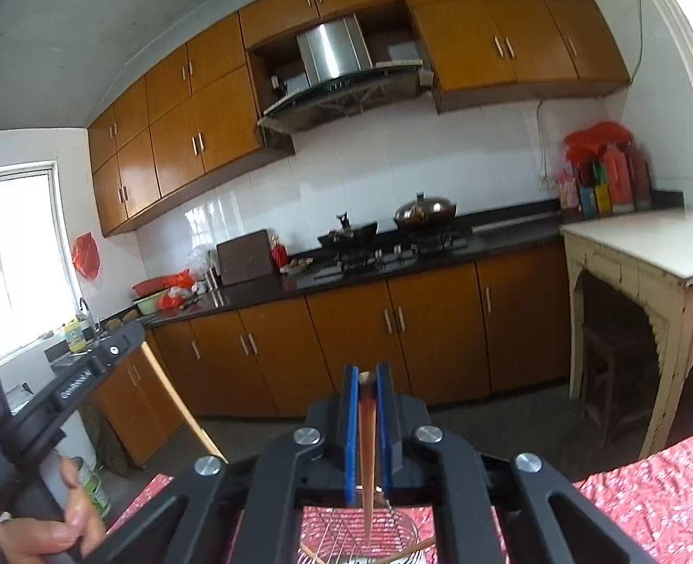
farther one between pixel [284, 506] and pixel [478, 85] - Pixel [478, 85]
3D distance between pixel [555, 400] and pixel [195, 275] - 2.278 metres
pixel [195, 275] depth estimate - 2.087 metres
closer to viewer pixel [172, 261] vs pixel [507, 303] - Pixel [507, 303]
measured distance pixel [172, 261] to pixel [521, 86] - 2.510 metres
